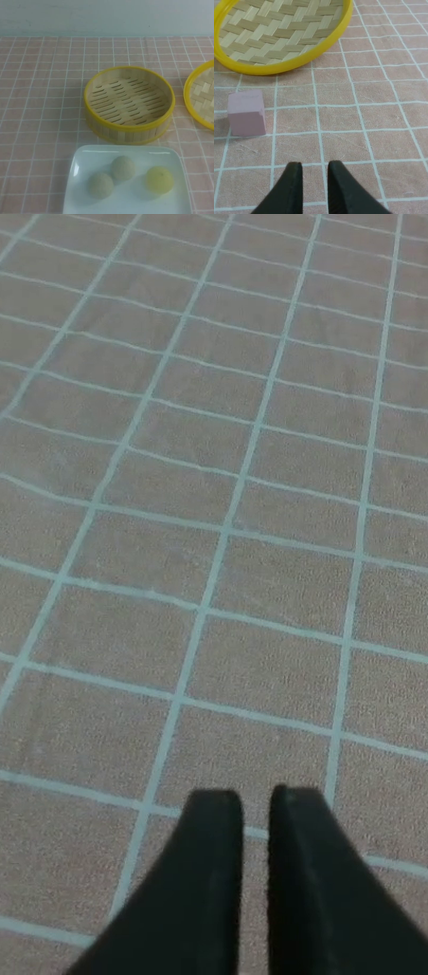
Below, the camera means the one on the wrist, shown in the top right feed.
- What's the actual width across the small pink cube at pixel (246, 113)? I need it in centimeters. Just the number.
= 3.5
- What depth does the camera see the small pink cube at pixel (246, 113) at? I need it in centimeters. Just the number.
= 26.2
